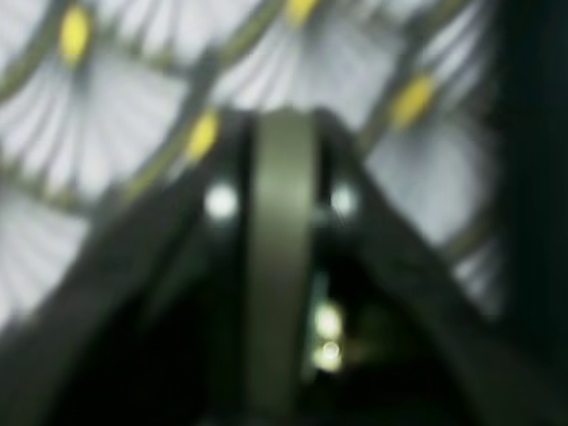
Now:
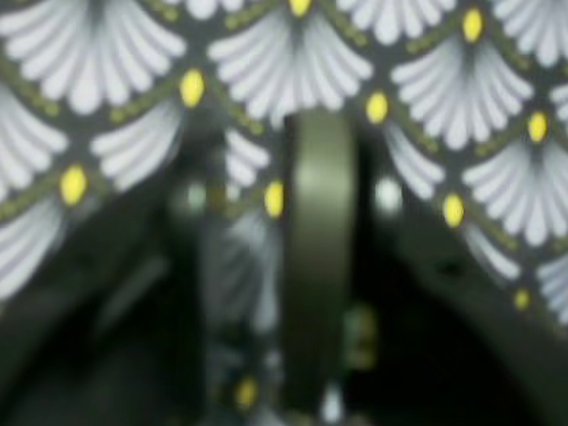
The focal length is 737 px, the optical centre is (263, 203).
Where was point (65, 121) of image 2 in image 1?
out of view
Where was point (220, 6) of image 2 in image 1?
out of view
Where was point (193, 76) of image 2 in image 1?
out of view
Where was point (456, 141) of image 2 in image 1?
out of view
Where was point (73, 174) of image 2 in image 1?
out of view
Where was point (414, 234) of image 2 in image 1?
on the gripper
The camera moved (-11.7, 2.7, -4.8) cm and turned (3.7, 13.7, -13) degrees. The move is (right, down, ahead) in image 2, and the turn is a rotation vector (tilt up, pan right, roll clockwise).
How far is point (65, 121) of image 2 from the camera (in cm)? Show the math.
Same point in image 1: out of view, so can't triangulate
Estimated depth: about 13.3 cm
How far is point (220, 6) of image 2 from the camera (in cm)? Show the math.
Same point in image 1: out of view, so can't triangulate
Estimated depth: about 13.9 cm
